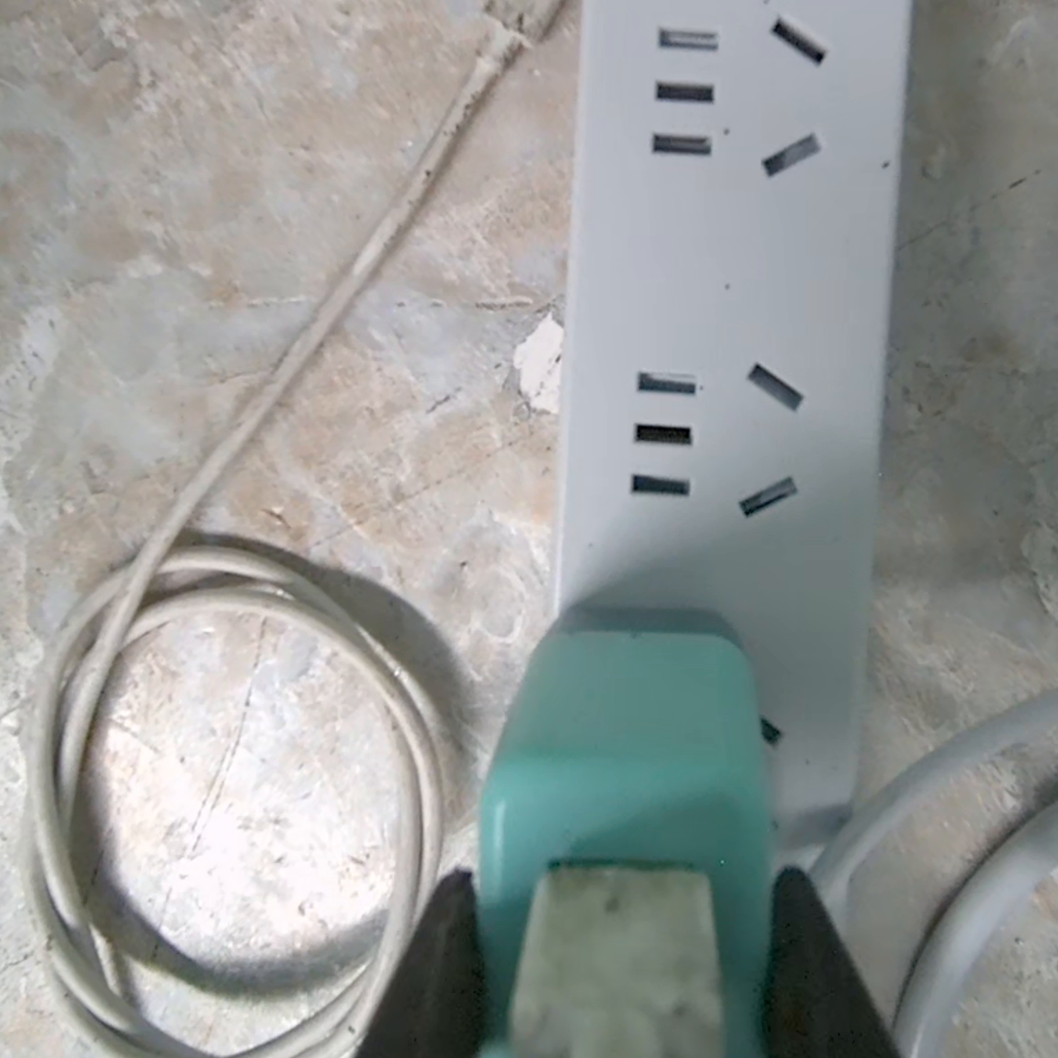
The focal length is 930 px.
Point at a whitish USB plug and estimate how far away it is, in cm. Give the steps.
Location: (616, 949)
Edge pixels: (509, 1047), (724, 1047)
Size in pixels = 724 − 509 = 215 px
Physical size ≈ 1.5 cm
Depth = focal length × physical size ÷ size in pixels = 930 × 1.5 ÷ 215 = 6.5 cm
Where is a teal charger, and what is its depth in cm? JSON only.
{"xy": [623, 750], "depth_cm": 7.7}
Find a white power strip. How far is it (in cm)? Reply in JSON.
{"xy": [751, 263], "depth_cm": 12.2}
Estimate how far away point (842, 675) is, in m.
0.12
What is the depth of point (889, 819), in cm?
14.1
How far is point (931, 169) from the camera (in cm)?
15.0
